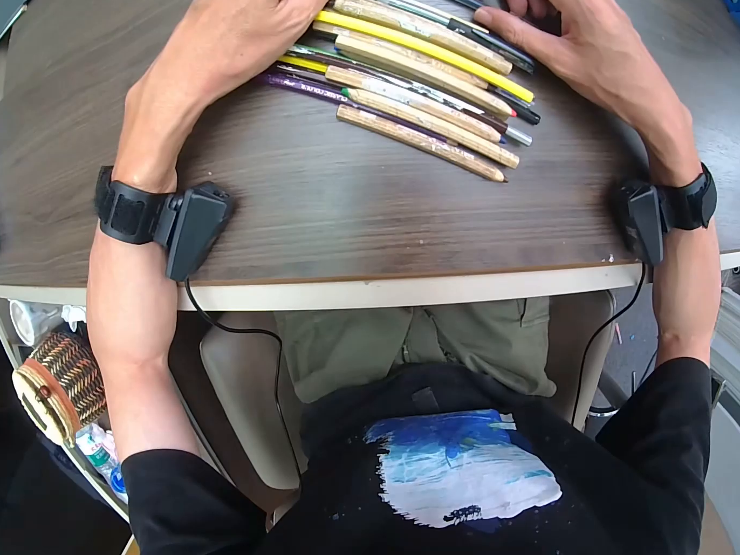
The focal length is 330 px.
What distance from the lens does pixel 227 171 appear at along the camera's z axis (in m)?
0.213

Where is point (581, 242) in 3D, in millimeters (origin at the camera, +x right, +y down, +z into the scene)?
(167, -26, 221)

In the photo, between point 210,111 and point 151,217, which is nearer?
point 151,217

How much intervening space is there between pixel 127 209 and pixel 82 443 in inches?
28.54

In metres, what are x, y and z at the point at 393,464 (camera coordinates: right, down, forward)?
(0.022, 0.161, 0.253)

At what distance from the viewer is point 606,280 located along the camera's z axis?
0.241 m

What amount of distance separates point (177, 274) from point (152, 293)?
0.027 meters

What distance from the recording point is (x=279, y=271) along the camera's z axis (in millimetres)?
238

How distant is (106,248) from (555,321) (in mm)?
513

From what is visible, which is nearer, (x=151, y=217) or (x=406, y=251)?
(x=151, y=217)

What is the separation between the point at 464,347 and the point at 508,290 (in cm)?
16.8

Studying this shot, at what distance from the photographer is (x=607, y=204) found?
209 millimetres

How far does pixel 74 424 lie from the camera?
33.3 centimetres

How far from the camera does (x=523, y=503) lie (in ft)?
0.642

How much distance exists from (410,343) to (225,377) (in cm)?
26.3

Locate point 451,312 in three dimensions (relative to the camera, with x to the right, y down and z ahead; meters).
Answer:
(0.102, 0.043, 0.405)

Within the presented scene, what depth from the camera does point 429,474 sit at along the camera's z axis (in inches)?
9.60

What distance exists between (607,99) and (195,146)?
28.5cm

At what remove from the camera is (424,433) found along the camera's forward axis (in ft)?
0.924

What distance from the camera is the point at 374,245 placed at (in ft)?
0.749
